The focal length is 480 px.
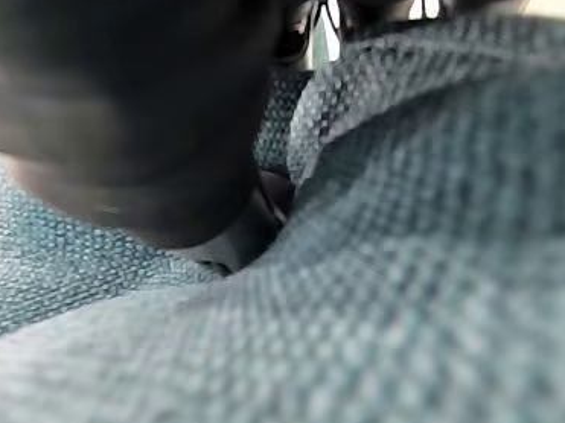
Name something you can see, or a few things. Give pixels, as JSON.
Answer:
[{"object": "teal fabric", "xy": [407, 320]}]

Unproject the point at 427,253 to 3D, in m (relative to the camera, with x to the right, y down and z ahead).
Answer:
(0.019, 0.006, 0.064)

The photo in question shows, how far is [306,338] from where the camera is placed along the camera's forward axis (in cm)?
5.9

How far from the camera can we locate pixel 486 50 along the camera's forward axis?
0.260 ft

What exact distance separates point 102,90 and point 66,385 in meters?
0.038

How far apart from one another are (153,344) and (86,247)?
52mm

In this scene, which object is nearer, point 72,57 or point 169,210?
point 72,57

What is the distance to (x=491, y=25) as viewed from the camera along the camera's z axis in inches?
3.09

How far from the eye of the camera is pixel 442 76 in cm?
8.1

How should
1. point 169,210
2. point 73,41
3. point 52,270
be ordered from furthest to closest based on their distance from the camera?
point 52,270
point 169,210
point 73,41

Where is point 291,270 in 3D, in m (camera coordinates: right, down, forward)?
(0.001, 0.009, 0.074)

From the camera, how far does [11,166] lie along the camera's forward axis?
0.070 meters

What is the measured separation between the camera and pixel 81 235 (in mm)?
109

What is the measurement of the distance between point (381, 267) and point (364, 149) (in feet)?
0.082

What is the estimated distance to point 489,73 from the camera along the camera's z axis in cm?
7.6

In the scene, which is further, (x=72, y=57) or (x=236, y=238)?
(x=236, y=238)

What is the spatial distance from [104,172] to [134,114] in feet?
0.039

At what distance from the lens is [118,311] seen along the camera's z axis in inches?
3.06
